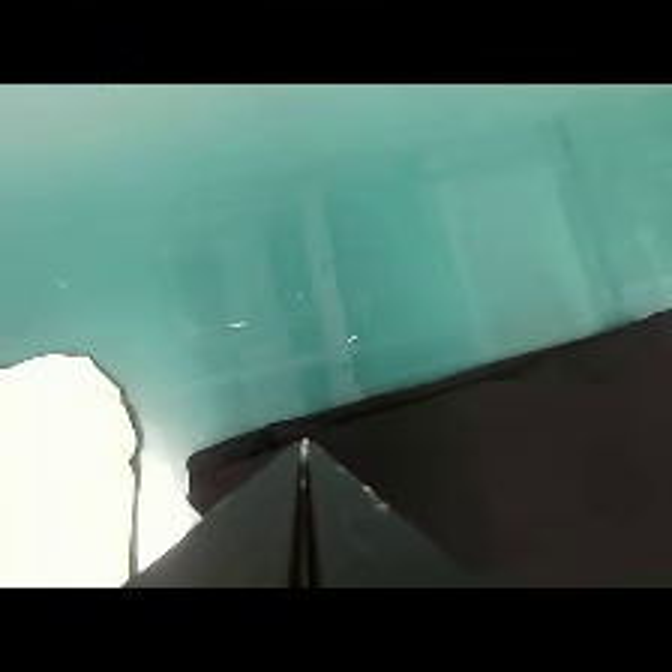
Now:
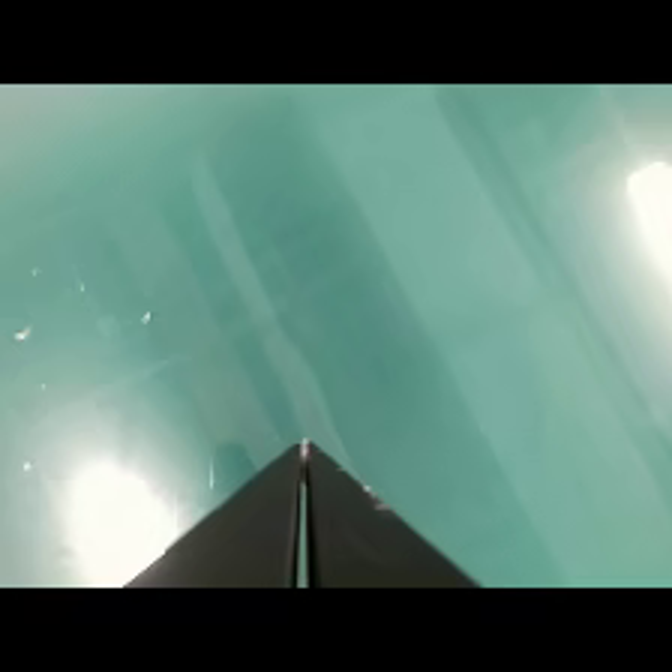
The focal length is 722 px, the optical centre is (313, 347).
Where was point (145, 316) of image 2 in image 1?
[351, 336]
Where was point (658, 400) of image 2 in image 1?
out of view
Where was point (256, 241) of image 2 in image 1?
[468, 291]
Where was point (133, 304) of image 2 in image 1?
[342, 322]
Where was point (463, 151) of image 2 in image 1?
out of view
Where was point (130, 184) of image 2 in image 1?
[362, 211]
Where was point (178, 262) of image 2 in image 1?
[392, 293]
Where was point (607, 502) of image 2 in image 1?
out of view
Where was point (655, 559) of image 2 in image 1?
out of view
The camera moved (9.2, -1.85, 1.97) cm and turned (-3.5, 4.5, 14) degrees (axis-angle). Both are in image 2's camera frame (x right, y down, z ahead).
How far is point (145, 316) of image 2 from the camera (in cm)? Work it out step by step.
In image 1: (351, 336)
Lens distortion: small
Without the rotation = (351, 336) rotated by (3.5, -4.5, -14) degrees = (286, 290)
Shift in x = 286 − 145 = 141 px
Pixels from centre = 286 − 313 = -27 px
Depth = (focal length × move right − pixels from centre × move ahead) ÷ shift = (722 × 9.2 − (-27) × 1.97) ÷ 141 = (6642.4 − (-53.19)) ÷ 141 = 6695.59 ÷ 141 = 47.5 cm
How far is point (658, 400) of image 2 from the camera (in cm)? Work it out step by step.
In image 1: out of view, so can't triangulate
Depth by eye ≈ 47.8 cm
